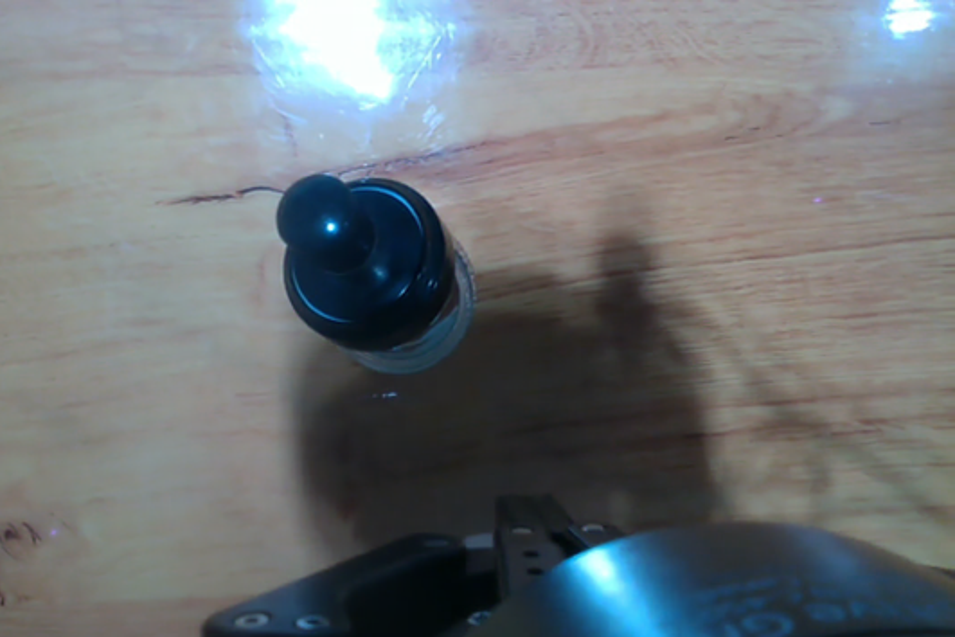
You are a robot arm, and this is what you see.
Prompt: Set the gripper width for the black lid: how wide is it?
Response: 2.4 inches

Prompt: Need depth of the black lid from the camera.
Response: 11.2 inches

